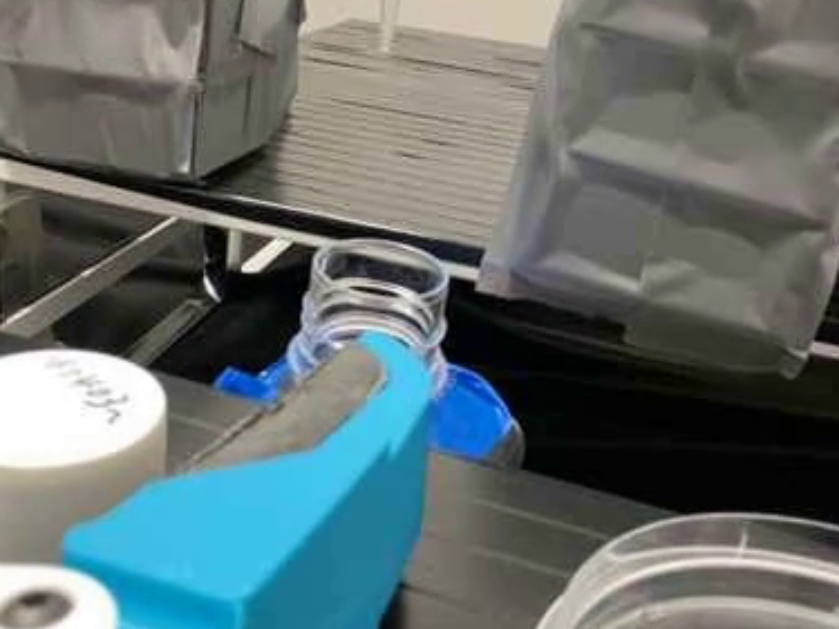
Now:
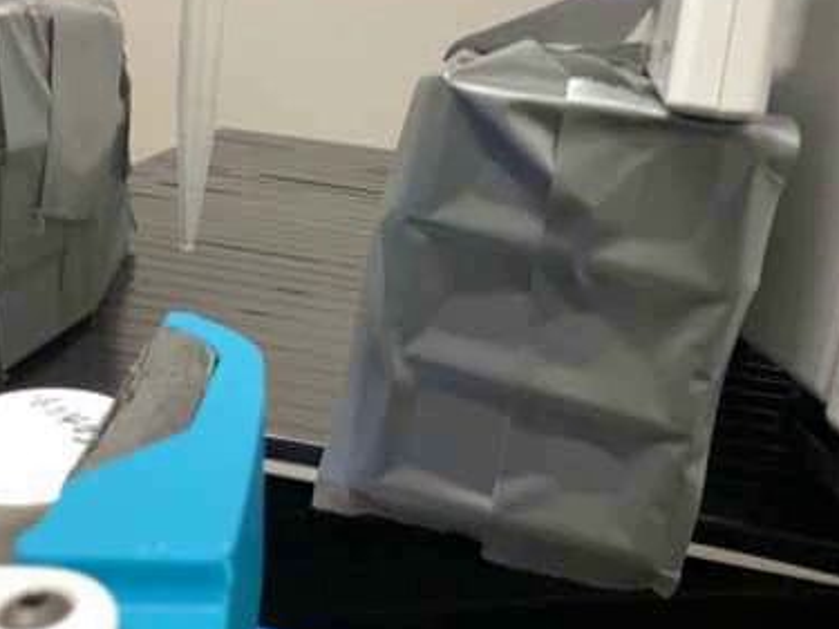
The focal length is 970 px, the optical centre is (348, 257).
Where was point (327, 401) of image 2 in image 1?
[484, 221]
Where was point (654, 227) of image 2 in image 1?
[812, 29]
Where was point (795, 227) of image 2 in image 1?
out of view
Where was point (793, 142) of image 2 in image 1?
out of view
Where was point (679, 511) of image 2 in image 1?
[811, 296]
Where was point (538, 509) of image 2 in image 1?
[680, 292]
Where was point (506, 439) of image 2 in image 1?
[656, 229]
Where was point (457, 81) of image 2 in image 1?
out of view
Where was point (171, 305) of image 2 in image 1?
[332, 146]
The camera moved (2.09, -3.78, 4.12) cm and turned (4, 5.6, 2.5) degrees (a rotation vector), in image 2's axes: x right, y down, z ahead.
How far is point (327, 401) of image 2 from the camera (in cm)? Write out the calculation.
Same point in image 1: (484, 221)
Lens distortion: small
Without the rotation = (484, 221) rotated by (-4, -5.6, -2.5) degrees = (388, 285)
Parallax in y = 285 - 401 = -116 px
Pixels from centre = 285 - 257 = 28 px
Depth = (focal length · move down - pixels from centre · move ahead) / parallax = (970 · (-3.78) - 28 · 4.12) / (-116) = (-3666.6 - 115.36) / (-116) = -3781.96 / (-116) = 32.6 cm
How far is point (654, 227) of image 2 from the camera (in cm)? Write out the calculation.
Same point in image 1: (812, 29)
Lens distortion: small
Without the rotation = (812, 29) rotated by (-4, -5.6, -2.5) degrees = (687, 90)
Parallax in y = 90 - 227 = -137 px
Pixels from centre = 90 - 257 = -167 px
Depth = (focal length · move down - pixels from centre · move ahead) / parallax = (970 · (-3.78) - (-167) · 4.12) / (-137) = (-3666.6 - (-688.04)) / (-137) = -2978.56 / (-137) = 21.7 cm
